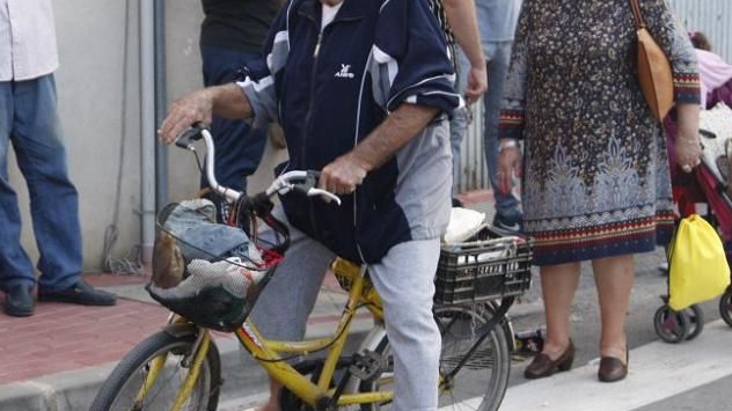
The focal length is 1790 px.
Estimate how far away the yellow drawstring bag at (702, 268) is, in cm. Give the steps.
Opposite edges: (696, 214), (694, 305)
Real size: about 36.6 cm
Size in the image = sqrt((696 - 694)^2 + (305 - 214)^2) = 91 px
Distance from the camera = focal length * real size / size in the image = 1790 * 36.6 / 91 = 719.9 cm
